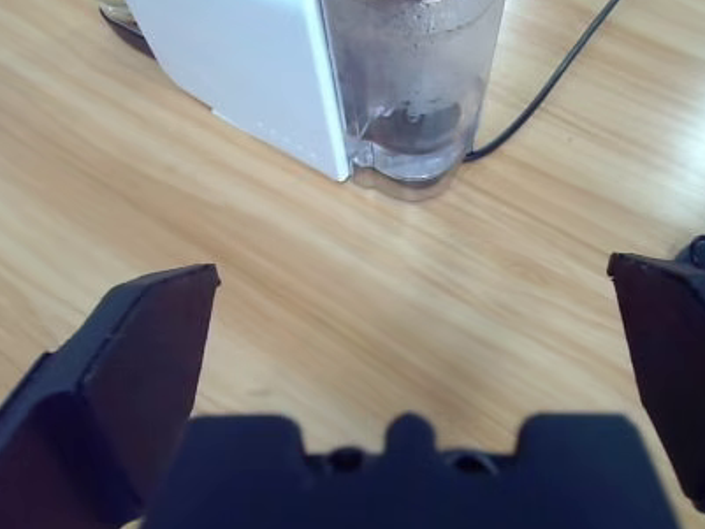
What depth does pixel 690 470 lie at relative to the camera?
81mm

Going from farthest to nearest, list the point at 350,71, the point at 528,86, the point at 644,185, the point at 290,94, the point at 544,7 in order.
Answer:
the point at 544,7
the point at 528,86
the point at 644,185
the point at 290,94
the point at 350,71

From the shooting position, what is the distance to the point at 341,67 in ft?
0.96

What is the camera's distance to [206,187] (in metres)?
0.40

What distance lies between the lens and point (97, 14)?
0.49m

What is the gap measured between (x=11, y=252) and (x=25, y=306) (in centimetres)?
4.6

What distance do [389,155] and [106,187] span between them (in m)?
0.21

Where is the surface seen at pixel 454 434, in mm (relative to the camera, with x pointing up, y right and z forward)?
(-102, 61, 303)

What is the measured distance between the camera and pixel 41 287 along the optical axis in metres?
0.37

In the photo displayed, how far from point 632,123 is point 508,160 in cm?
10.5

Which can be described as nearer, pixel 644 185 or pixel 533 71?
pixel 644 185

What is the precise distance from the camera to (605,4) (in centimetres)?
44.8

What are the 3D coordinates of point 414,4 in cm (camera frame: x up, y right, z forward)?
(11.2, 2.7, 23.0)

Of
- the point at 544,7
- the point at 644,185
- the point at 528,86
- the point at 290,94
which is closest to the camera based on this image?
the point at 290,94

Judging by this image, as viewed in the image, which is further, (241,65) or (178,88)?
(178,88)

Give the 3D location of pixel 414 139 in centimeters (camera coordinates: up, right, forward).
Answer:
(7.6, 3.8, 32.1)

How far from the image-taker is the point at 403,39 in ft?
0.82

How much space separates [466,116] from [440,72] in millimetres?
58

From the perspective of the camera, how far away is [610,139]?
386 millimetres

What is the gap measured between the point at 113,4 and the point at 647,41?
1.445ft

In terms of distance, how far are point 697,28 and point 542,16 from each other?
0.13 metres

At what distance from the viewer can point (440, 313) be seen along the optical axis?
338 mm

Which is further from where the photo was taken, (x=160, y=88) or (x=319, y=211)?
(x=160, y=88)
